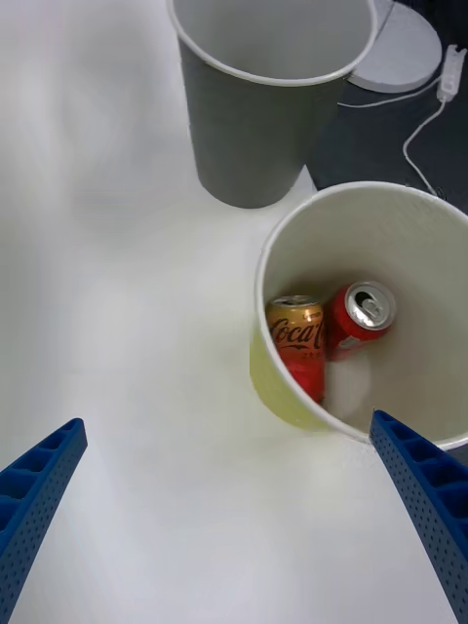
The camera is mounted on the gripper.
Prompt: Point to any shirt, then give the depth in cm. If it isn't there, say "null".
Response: null

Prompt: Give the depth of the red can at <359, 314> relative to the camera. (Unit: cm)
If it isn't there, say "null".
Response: It's about 37.6 cm away.

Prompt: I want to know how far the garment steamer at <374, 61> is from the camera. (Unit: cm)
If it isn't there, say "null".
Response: null

